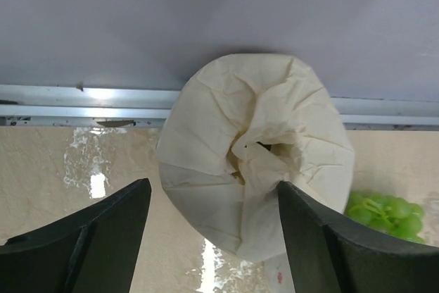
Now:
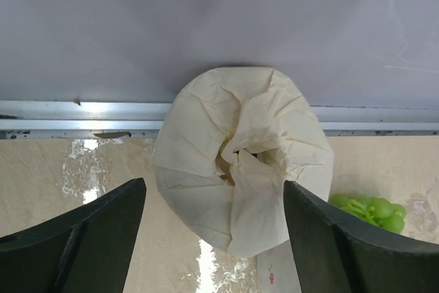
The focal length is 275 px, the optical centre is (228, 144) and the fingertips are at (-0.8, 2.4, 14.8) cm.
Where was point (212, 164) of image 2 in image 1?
[222, 161]
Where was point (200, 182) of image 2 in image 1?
[208, 181]
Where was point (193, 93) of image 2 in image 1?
[203, 82]
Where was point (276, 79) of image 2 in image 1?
[295, 68]
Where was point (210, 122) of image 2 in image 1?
[221, 115]
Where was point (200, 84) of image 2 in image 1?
[211, 72]
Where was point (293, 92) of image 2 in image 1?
[313, 83]
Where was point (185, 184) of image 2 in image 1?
[192, 182]
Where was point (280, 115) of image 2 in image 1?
[299, 108]
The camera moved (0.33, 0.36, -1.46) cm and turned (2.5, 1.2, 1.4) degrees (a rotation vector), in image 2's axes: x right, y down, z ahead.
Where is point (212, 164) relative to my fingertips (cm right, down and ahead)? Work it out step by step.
Match in image 1: (222, 161)
Lens distortion: small
Corrected for the turn = (222, 161) rotated by (-2.5, -1.2, -1.4) degrees = (217, 173)
Parallax in y = 173 - 164 = 9 px, too small to triangulate
Estimated depth: about 16.4 cm
Right of the camera = (x - centre x) * depth / focal length = (212 - 228) * 16.4 / 275 = -1.0 cm
Down from the camera = (y - centre y) * depth / focal length = (164 - 144) * 16.4 / 275 = 1.2 cm
Offset = (right, down, depth) - fingertips = (-1.0, 1.2, 16.4) - (-0.8, 2.4, 14.8) = (-0.2, -1.2, 1.6) cm
Between the fingers? no
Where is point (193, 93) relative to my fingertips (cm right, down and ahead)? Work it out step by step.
Match in image 1: (203, 82)
Lens distortion: small
Corrected for the turn = (203, 82) rotated by (-2.5, -1.2, -1.4) degrees = (196, 95)
Parallax in x = 196 - 193 = 3 px, too small to triangulate
Estimated depth: about 16.6 cm
Right of the camera = (x - centre x) * depth / focal length = (193 - 228) * 16.6 / 275 = -2.1 cm
Down from the camera = (y - centre y) * depth / focal length = (93 - 144) * 16.6 / 275 = -3.1 cm
Offset = (right, down, depth) - fingertips = (-2.1, -3.1, 16.6) - (-0.8, 2.4, 14.8) = (-1.3, -5.5, 1.8) cm
Between the fingers? no
